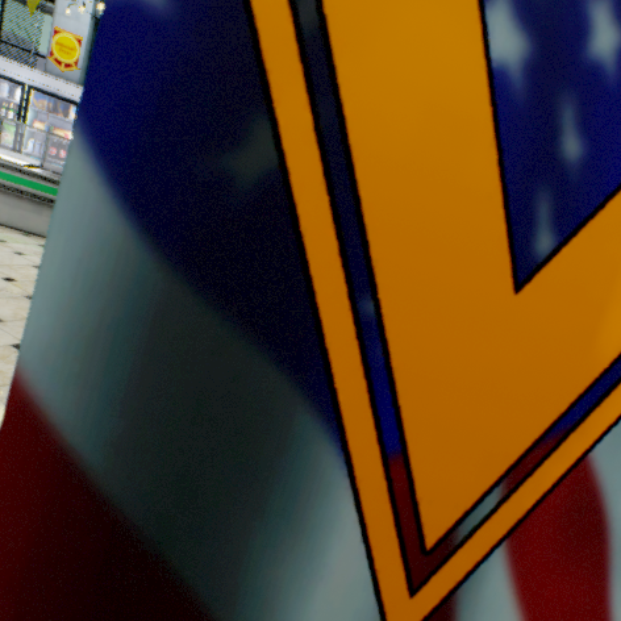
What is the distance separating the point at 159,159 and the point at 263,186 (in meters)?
0.09

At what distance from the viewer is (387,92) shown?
14.9 inches

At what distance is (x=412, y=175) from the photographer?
0.39 m

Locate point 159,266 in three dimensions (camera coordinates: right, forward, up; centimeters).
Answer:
(-13, 35, 4)

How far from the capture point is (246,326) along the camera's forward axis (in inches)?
14.7

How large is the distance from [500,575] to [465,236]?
0.38 m

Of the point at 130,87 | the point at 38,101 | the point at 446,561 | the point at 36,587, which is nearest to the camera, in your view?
the point at 130,87

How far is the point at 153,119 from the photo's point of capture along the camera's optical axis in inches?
13.2

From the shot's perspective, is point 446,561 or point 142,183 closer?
point 142,183

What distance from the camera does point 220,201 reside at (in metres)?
0.36

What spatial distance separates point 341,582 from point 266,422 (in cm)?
19

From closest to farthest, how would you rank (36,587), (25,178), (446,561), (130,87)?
(130,87), (36,587), (446,561), (25,178)

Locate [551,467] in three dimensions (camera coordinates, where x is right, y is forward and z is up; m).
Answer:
(0.27, 0.48, -0.18)

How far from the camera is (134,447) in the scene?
36cm

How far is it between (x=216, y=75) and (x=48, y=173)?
6580 mm

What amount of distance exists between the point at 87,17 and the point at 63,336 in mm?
11527

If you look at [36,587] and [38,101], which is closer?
[36,587]

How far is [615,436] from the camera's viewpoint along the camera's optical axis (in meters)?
0.49

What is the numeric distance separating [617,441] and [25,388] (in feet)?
2.01

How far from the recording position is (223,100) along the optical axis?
347 mm

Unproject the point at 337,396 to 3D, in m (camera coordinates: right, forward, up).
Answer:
(0.03, 0.40, -0.08)

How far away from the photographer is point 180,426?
0.37 meters

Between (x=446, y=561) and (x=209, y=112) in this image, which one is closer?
(x=209, y=112)
